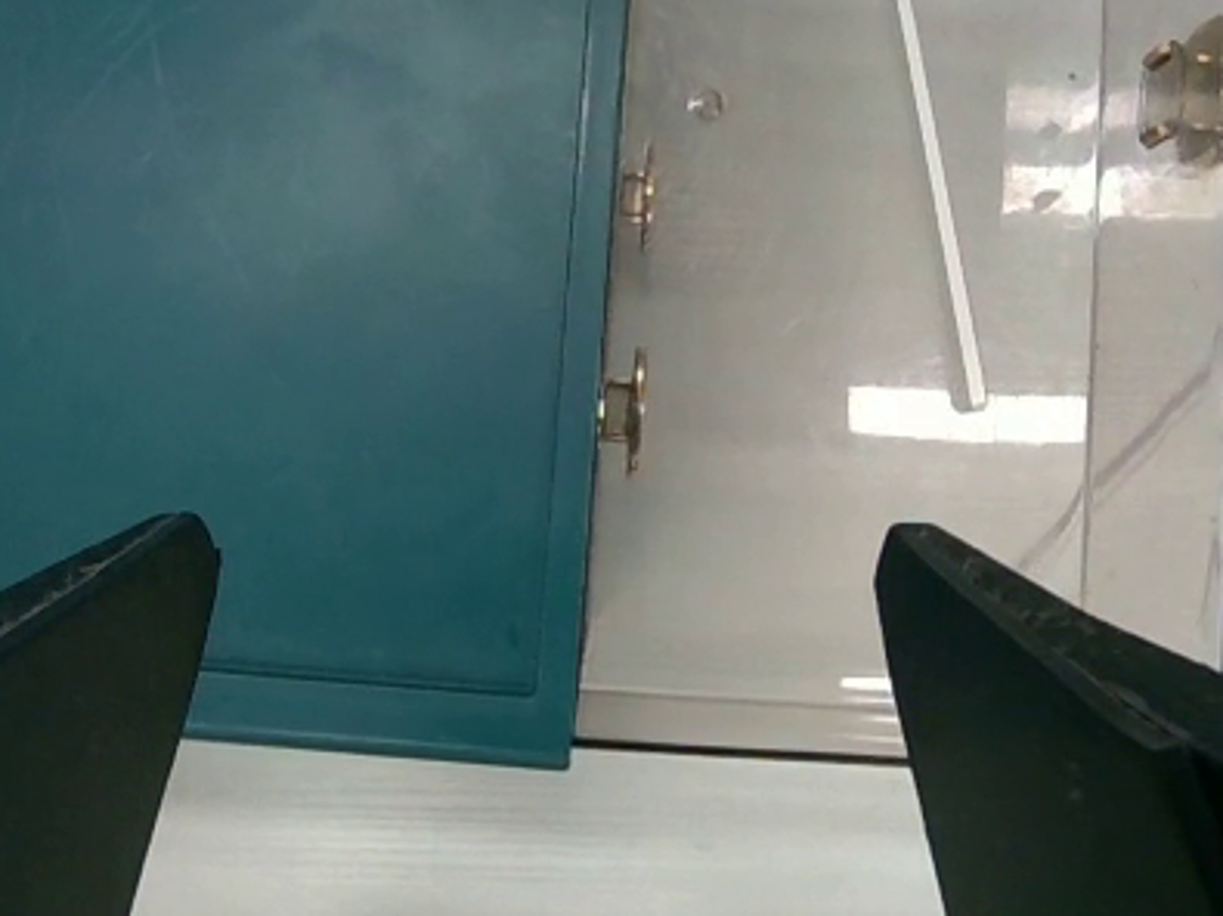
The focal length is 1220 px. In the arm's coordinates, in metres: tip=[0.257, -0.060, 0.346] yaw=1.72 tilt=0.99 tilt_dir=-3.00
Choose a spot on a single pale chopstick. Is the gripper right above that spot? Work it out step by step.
Single pale chopstick: pixel (911, 51)
Where the gripper would land: (559, 538)
Offset right in the image: about 0.139 m
Offset up in the image: about 0.196 m
Image right, in the arm's axes = (cos(yaw), sin(yaw)) = (cos(1.72), sin(1.72)) = (-0.149, 0.989)
Image up, in the arm's axes = (-sin(yaw), cos(yaw)) = (-0.989, -0.149)
Move = offset right * image right + offset up * image up = 0.139 * (-0.149, 0.989) + 0.196 * (-0.989, -0.149) = (-0.215, 0.108) m
Goal = tip + move = (0.257, -0.060) + (-0.215, 0.108) = (0.042, 0.048) m
Length of the move = sqrt((-0.215)^2 + 0.108^2) = 0.241 m
Lined up (within 0.02 m)? 0.241 >= 0.02, so no
